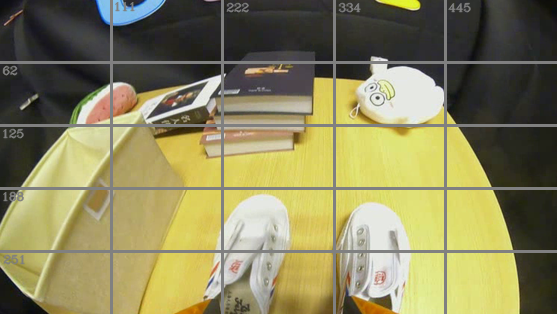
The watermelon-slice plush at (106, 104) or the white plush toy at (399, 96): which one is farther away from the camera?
the watermelon-slice plush

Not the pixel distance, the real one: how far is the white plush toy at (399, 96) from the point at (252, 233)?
0.398 metres

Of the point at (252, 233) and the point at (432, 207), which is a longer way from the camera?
the point at (432, 207)

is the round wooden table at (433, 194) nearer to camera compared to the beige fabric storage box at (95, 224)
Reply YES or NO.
NO

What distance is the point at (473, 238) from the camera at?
0.259 metres

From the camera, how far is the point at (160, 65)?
0.747 metres

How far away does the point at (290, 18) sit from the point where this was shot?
0.639 metres

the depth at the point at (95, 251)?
0.187 metres

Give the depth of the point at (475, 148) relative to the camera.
0.740 metres

